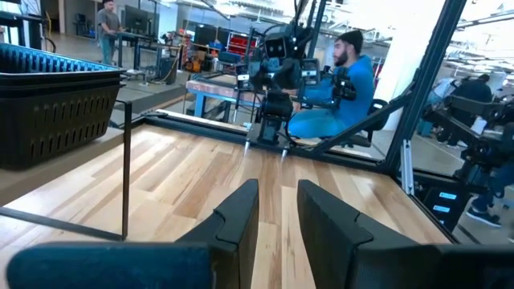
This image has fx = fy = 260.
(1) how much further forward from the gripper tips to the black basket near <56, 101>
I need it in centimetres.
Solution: Close to 7.6cm.
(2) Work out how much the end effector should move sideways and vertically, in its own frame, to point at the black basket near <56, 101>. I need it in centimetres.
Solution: You'd move 14.7cm left and 2.5cm up.
